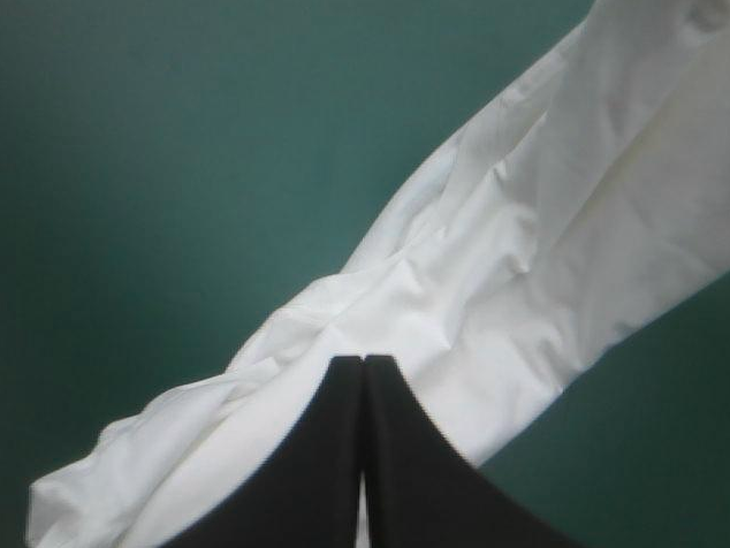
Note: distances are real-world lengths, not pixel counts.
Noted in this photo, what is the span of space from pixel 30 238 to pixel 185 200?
0.272ft

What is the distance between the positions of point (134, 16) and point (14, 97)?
82 mm

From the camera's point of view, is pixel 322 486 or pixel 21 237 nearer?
pixel 322 486

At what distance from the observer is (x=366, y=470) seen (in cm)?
9.9

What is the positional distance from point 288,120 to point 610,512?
0.929 ft

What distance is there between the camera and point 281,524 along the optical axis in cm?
6.4

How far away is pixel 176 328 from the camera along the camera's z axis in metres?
0.310

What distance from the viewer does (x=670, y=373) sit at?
33.4cm

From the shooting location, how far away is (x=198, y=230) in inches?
12.57

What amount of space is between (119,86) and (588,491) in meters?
0.347

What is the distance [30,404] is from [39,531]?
0.198 feet

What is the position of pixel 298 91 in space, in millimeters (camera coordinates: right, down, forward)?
(-40, -110, 339)

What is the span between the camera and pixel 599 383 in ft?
1.079

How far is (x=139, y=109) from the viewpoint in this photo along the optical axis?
1.070 feet

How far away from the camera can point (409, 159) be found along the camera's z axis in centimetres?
33.9

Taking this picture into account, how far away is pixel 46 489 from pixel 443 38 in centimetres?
33.3

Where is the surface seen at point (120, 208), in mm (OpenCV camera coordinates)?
(-136, -36, 316)

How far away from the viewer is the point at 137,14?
1.097 feet

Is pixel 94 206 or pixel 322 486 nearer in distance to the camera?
pixel 322 486

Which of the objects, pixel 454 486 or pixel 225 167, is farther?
pixel 225 167

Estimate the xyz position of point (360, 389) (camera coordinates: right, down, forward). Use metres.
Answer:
(-0.001, 0.020, 0.100)
